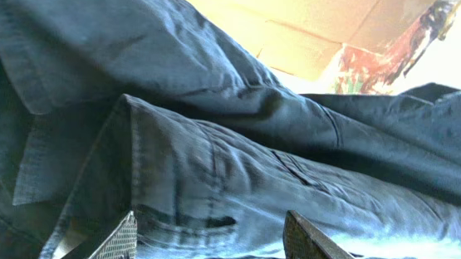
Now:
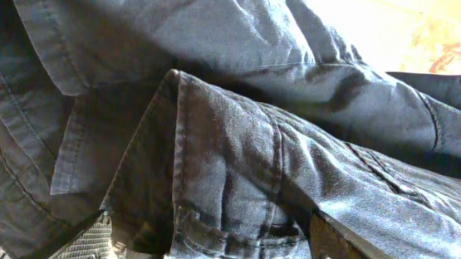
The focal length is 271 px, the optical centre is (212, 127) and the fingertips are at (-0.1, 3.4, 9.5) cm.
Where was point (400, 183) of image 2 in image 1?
[309, 178]
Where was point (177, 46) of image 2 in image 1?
[132, 70]
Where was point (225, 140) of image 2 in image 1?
[172, 153]
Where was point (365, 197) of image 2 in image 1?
[282, 189]
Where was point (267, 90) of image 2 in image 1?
[206, 105]
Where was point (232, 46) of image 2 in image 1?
[177, 70]
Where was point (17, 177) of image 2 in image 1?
out of view
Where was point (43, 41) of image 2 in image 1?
[16, 67]
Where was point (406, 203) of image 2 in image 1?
[311, 192]
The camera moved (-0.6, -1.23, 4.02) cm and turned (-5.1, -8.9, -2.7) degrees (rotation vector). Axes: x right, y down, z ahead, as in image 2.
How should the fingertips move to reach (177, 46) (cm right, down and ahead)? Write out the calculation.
Same point in image 1: (132, 70)
Lens distortion: small
With the camera's turn undone = (132, 70) rotated by (5.1, 8.9, 2.7) degrees = (178, 44)
Parallax in y = 44 - 46 = -2 px, too small to triangulate
Estimated depth ~ 14.3 cm
Right of the camera = (x - centre x) * depth / focal length = (177 - 212) * 14.3 / 271 = -1.8 cm
Down from the camera = (y - centre y) * depth / focal length = (46 - 127) * 14.3 / 271 = -4.3 cm
From the fingertips = (right, down, depth) - fingertips = (-1.8, -4.3, 14.3) - (-0.1, 3.4, 9.5) = (-1.7, -7.7, 4.8) cm
Would the fingertips close on that exact spot? no
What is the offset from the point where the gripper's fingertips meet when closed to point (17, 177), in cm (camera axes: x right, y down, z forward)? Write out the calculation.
Same point in image 1: out of view, so can't triangulate
Estimated depth ~ 18.7 cm
Right of the camera ~ -13.7 cm
Down from the camera ~ 3.5 cm
From the fingertips = (right, down, depth) - fingertips = (-13.7, 3.5, 18.7) - (-0.1, 3.4, 9.5) = (-13.6, 0.1, 9.2) cm
Would the fingertips close on that exact spot? no
